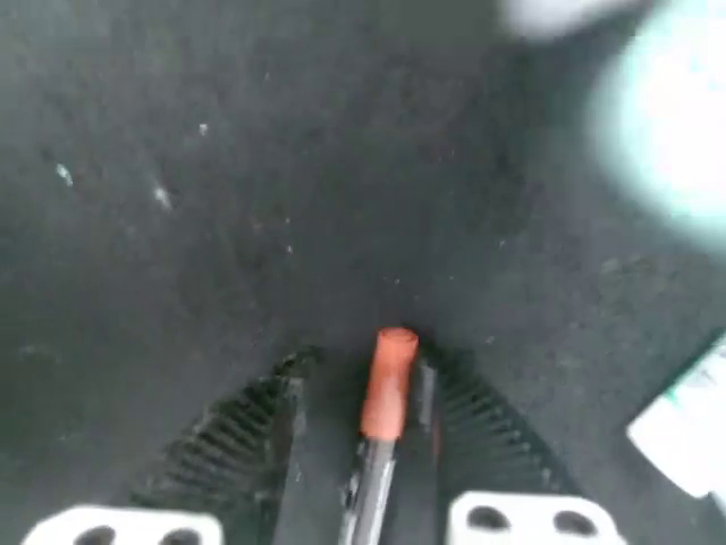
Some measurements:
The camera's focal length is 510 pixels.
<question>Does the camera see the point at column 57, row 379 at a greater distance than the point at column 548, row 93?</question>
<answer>yes</answer>
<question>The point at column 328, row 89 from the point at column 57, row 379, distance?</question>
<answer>roughly 10.2 cm</answer>
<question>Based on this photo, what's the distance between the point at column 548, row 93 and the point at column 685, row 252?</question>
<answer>roughly 5.2 cm</answer>
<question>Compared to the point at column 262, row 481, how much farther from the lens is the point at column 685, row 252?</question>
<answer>roughly 3.4 cm</answer>
